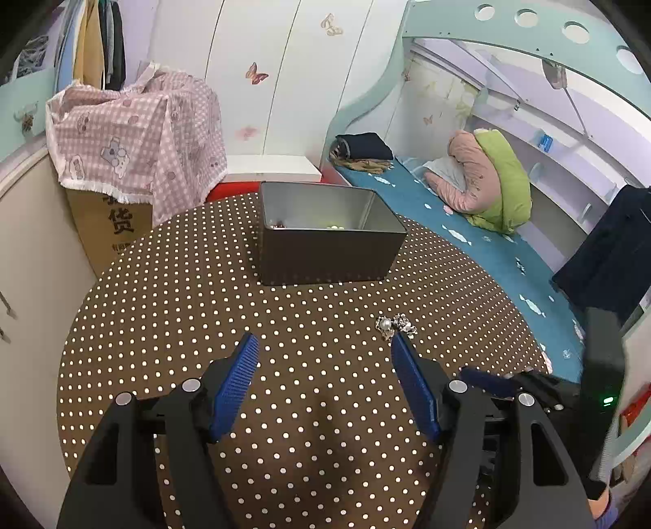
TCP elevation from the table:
7.5 centimeters
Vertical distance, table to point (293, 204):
3.9 centimeters
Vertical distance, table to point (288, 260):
3.3 centimeters
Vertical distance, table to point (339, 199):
5.0 centimeters
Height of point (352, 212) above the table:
3.3 centimeters
